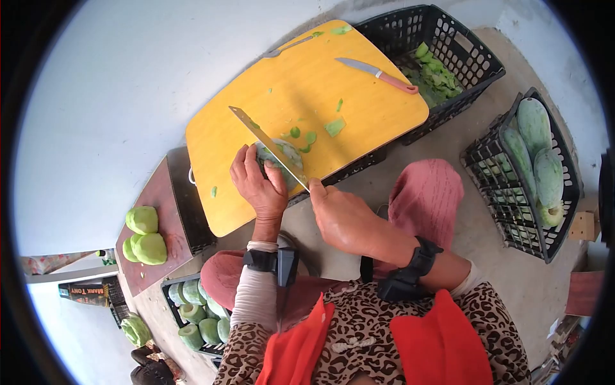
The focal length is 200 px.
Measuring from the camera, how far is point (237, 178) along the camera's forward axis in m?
0.326

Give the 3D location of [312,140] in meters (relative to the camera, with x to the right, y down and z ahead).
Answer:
(-0.006, -0.119, 0.398)

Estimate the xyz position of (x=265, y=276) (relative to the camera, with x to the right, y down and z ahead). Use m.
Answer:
(-0.085, 0.136, 0.318)

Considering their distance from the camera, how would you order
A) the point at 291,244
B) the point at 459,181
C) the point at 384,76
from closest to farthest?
the point at 459,181, the point at 384,76, the point at 291,244

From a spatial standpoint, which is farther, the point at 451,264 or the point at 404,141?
the point at 404,141

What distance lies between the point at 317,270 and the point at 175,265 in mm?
543

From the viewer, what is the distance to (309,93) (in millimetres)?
403

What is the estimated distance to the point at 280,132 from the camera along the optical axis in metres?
0.423

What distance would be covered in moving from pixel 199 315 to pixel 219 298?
24.79 inches

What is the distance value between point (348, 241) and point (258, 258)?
0.163 meters

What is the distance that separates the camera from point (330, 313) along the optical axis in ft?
0.811

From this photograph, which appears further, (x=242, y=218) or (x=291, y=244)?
(x=291, y=244)

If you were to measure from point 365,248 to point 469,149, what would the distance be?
0.645m

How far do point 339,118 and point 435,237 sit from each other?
295 millimetres

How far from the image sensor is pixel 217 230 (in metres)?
0.470

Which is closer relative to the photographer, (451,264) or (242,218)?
(451,264)

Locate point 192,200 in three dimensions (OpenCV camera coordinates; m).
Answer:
(-0.597, 0.012, 0.833)

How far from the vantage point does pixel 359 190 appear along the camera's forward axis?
67.0cm

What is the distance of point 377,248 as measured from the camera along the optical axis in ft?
0.753

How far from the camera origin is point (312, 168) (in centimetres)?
39.6

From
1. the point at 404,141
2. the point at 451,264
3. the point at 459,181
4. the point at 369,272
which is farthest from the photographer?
the point at 404,141

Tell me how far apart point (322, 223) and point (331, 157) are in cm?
17.4

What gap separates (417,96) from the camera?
333 millimetres
